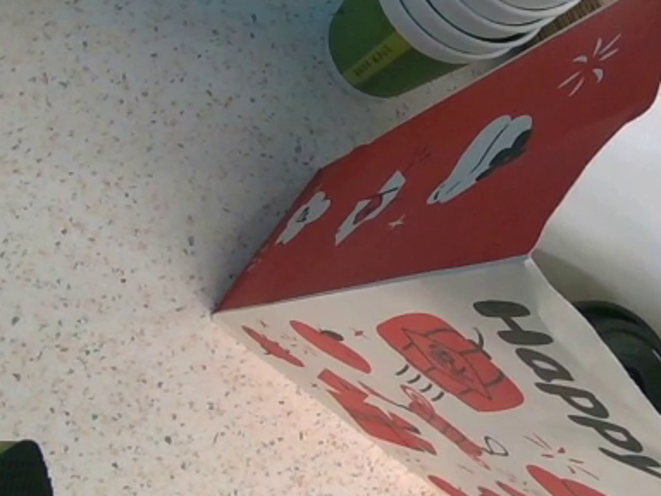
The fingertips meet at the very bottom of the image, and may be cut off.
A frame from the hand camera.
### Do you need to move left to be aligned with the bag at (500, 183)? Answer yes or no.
No.

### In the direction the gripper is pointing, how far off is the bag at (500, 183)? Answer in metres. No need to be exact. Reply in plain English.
The bag at (500, 183) lies ahead of the gripper tips, along the gripper axis, by 0.09 m.

